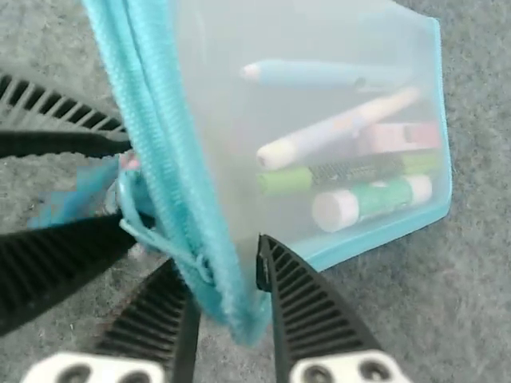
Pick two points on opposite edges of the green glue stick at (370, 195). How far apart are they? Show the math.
Physical span ≈ 1.8 cm
Edges: (368, 183), (375, 215)
Span in pixels = √((375 − 368)² + (215 − 183)²) = 33 px
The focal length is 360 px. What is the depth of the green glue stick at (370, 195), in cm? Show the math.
Distance from the camera = focal length × physical span ÷ span in pixels = 360 × 1.8 ÷ 33 = 19.6 cm
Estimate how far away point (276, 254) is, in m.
0.121
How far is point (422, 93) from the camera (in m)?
0.228
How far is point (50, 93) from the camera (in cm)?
11.8
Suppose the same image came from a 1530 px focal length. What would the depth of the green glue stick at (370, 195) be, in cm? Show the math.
Distance from the camera = focal length × physical span ÷ span in pixels = 1530 × 1.8 ÷ 33 = 83.5 cm
